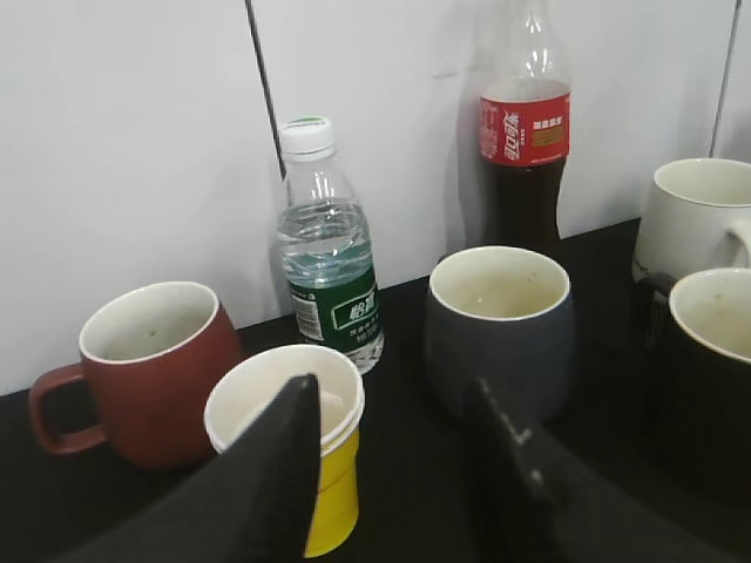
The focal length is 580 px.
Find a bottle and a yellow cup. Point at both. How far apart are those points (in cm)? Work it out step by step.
Bottle: pixel (324, 235), depth ~ 33.8 cm
Yellow cup: pixel (251, 386), depth ~ 27.5 cm
Difference across the image ~ 8.0 cm
Depth difference = 33.8 - 27.5 = 6.3 cm
Distance = sqrt(difference across the image**2 + depth difference**2) = sqrt(8.0**2 + 6.3**2) = 10.2 cm
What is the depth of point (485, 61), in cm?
42.0
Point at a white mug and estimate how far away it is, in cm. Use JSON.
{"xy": [695, 229], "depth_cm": 38.4}
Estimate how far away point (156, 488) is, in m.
0.324
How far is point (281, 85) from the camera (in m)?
0.384
